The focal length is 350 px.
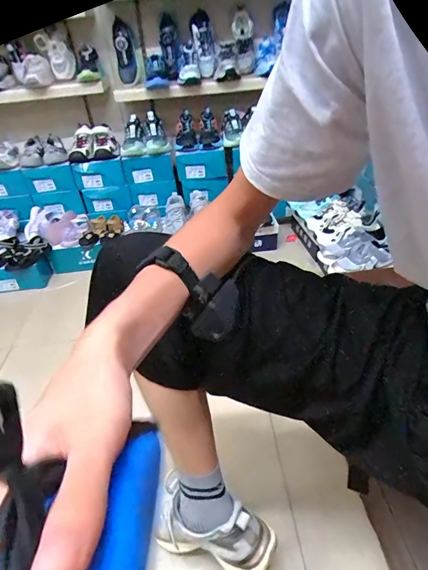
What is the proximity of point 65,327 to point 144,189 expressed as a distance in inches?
26.56

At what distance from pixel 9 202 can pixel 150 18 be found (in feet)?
3.28

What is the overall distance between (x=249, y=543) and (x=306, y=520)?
0.19 metres

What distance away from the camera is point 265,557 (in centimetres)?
55.8

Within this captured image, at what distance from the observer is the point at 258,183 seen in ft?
1.15

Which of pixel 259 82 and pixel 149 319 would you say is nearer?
pixel 149 319

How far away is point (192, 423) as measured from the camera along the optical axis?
491 mm

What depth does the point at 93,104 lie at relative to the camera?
135.0cm

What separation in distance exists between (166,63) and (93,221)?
695mm

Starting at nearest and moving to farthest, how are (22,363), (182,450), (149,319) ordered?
1. (149,319)
2. (182,450)
3. (22,363)

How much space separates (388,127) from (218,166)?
1293 mm

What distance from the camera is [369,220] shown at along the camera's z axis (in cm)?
126.8

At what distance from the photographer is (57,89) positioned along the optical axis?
1296 millimetres

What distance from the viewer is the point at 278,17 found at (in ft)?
4.51

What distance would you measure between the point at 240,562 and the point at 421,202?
1.926ft

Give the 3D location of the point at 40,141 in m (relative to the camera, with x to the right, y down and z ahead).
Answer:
(-0.728, -0.601, 1.469)

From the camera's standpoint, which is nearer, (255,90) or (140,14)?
(140,14)

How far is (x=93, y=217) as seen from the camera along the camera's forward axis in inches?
62.07

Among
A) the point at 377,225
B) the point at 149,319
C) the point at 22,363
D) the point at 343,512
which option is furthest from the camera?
the point at 377,225

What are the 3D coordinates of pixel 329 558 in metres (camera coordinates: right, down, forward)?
(0.215, 0.507, 0.648)

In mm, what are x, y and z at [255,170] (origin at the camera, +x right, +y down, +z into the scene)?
(41, -114, 346)

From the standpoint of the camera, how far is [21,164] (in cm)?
150.6

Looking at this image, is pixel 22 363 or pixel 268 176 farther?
pixel 22 363
